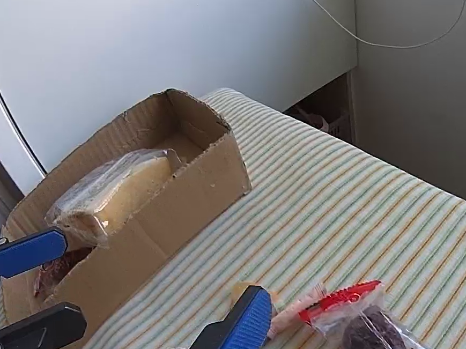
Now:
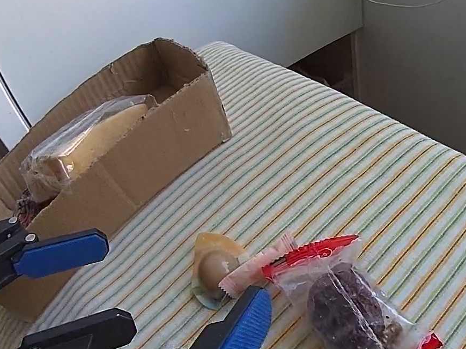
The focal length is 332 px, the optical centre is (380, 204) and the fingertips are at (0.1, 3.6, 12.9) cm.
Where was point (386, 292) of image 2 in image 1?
[407, 327]
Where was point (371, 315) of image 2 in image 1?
[398, 348]
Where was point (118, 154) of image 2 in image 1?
[152, 211]
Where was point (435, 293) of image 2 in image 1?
[447, 326]
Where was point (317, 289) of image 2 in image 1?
[352, 329]
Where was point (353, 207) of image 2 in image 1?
[372, 254]
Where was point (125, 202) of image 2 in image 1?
[156, 253]
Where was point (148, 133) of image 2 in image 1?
[179, 190]
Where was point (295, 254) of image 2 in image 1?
[328, 300]
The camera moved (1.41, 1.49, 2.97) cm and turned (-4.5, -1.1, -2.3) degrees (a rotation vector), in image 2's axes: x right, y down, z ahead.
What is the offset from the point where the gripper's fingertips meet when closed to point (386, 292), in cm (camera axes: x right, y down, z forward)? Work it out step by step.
Same point in image 1: (407, 327)
Lens distortion: too large to triangulate
Depth: about 17.0 cm
Right of the camera = (x - centre x) * depth / focal length = (386 - 380) * 17.0 / 332 = 0.3 cm
Down from the camera = (y - centre y) * depth / focal length = (292 - 204) * 17.0 / 332 = 4.5 cm
Offset = (right, down, depth) - fingertips = (0.3, 4.5, 17.0) - (0.1, 3.6, 12.9) = (0.2, 0.9, 4.1) cm
Between the fingers? no
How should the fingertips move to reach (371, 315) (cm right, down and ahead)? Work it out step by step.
Same point in image 1: (398, 348)
Lens distortion: noticeable, but triangulation still works here
Without the rotation = (398, 348) rotated by (4.5, 1.1, 2.3) degrees = (399, 319)
Parallax in x = 399 - 371 = 28 px
Pixels from centre = 399 - 380 = 19 px
Depth = (focal length * move right - pixels from centre * move ahead) / parallax = (332 * 1.41 - 19 * 2.97) / 28 = (468.12 - 56.43) / 28 = 411.69 / 28 = 14.7 cm
Right of the camera: about -0.4 cm
Down from the camera: about 5.1 cm
Offset = (right, down, depth) - fingertips = (-0.4, 5.1, 14.7) - (0.1, 3.6, 12.9) = (-0.5, 1.5, 1.8) cm
Between the fingers? no
